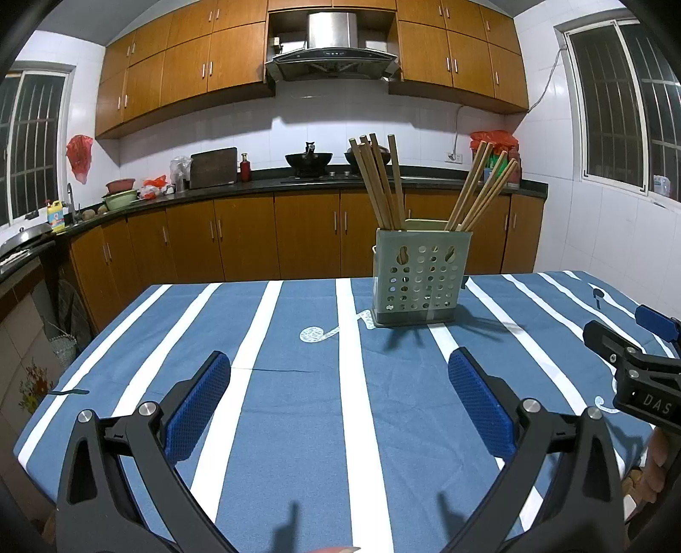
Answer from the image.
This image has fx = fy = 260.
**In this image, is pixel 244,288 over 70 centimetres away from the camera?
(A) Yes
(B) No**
(B) No

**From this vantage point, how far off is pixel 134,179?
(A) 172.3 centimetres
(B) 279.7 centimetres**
(A) 172.3 centimetres

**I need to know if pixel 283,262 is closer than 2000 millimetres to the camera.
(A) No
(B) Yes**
(B) Yes

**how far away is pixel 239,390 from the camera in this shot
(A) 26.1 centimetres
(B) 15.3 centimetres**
(A) 26.1 centimetres

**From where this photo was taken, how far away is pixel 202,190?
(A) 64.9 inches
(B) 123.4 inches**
(A) 64.9 inches

